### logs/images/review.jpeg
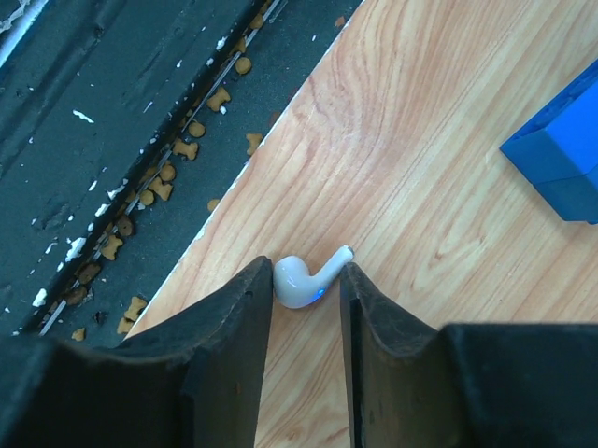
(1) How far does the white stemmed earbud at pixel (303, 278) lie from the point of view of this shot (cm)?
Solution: 14.8 cm
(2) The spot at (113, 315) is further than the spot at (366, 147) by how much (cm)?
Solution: 2.7 cm
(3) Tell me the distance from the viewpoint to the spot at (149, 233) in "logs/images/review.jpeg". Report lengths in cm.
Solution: 17.8 cm
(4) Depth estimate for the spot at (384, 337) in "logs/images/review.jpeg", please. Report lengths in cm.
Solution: 7.7 cm
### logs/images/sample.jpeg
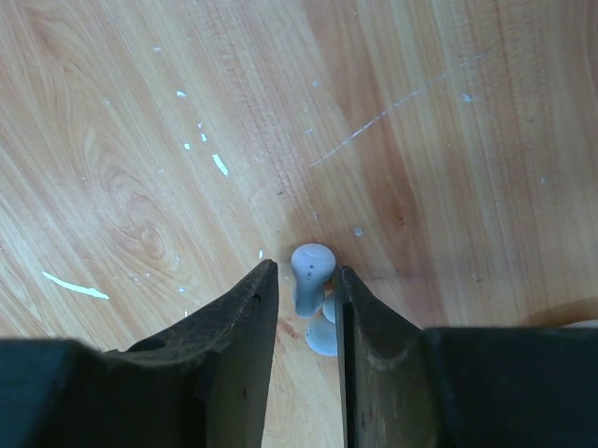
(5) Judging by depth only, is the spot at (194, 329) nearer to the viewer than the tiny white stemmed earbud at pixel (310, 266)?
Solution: yes
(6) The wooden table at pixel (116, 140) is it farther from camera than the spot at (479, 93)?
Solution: yes
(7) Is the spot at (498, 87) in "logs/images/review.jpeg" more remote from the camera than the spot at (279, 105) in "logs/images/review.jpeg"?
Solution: no
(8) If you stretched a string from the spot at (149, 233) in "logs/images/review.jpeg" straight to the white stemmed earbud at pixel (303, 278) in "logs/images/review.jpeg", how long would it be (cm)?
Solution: 7.4 cm
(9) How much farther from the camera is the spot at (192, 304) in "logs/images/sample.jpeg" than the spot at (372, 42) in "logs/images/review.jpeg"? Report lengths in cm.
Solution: 3.0 cm
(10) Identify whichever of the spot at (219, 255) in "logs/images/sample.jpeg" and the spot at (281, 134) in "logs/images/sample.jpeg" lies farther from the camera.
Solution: the spot at (219, 255) in "logs/images/sample.jpeg"
